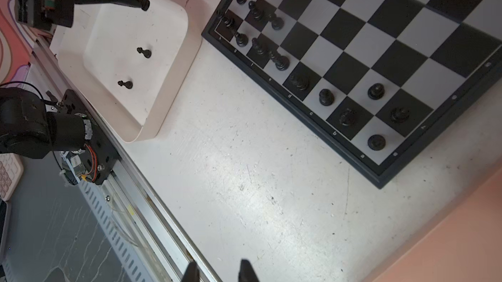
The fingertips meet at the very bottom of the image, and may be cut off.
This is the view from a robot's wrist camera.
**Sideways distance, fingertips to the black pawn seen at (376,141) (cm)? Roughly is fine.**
Just about 14 cm right.

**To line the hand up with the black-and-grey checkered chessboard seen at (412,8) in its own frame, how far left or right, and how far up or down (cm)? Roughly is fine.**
Move the gripper 16 cm right and 9 cm up.

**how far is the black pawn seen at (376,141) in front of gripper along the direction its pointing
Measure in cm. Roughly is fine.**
11 cm in the pointing direction.

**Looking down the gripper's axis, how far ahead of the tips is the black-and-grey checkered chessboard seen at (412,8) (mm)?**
154 mm in the pointing direction.

